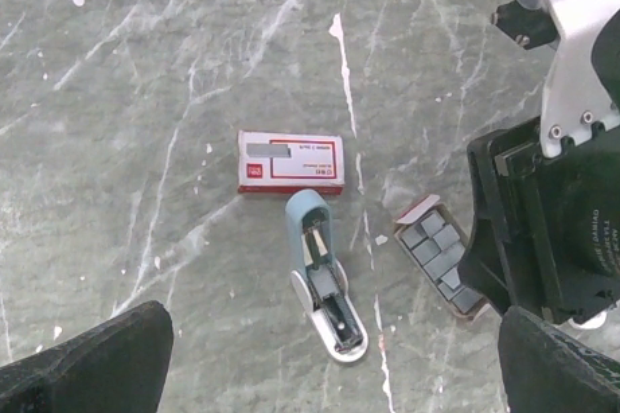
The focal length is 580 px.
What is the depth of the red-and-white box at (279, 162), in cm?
37.7
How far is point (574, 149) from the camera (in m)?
0.253
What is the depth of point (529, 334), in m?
0.125
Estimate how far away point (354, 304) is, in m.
0.380
